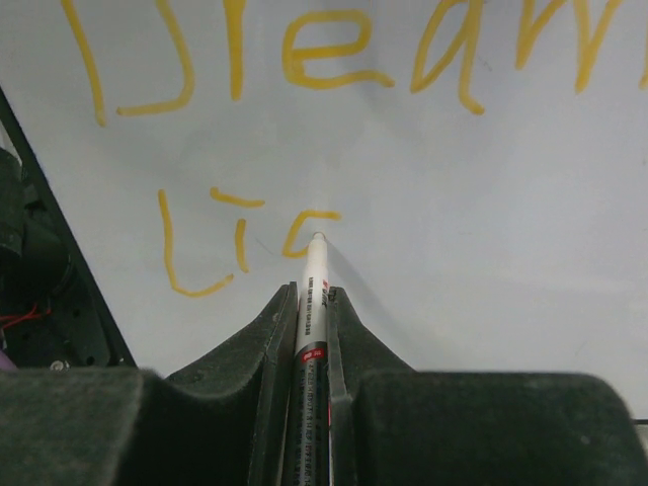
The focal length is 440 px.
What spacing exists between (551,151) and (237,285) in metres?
0.149

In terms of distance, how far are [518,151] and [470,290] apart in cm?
7.5

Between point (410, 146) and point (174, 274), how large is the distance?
12.4cm

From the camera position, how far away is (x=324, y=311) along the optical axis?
0.131 metres

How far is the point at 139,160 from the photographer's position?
0.171 meters

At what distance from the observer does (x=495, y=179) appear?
176mm

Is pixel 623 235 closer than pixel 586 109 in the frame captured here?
No

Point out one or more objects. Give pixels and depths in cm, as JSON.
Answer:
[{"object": "white marker", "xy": [311, 304], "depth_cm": 13.4}, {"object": "board", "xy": [520, 284], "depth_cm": 21.2}]

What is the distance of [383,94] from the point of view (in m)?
0.155

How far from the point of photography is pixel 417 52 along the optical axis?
0.146 meters

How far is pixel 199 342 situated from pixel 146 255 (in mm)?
63

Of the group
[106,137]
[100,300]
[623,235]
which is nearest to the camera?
[106,137]

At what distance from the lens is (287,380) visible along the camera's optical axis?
0.108 meters

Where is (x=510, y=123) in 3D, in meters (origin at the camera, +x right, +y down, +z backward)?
(0.069, -0.045, -0.161)

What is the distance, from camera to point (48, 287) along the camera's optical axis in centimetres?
33.1

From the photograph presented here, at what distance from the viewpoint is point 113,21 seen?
140 millimetres

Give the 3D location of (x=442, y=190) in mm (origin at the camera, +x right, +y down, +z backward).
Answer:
(49, -21, -180)

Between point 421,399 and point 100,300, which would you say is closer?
point 421,399
